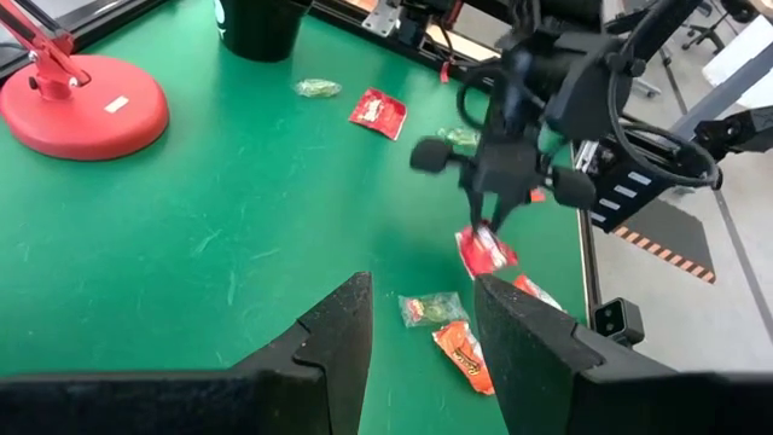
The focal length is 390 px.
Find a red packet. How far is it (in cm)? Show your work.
Location: (379, 114)
Edges: (357, 102), (402, 122)
Span in the image = sqrt((402 - 357)**2 + (122 - 102)**2) = 49 px
Actual span ~ 7.4 cm
Depth = focal length * actual span / span in the image = 390 * 7.4 / 49 = 58.9 cm
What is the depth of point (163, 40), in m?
0.54
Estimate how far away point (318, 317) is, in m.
0.08
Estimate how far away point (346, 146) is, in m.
0.53
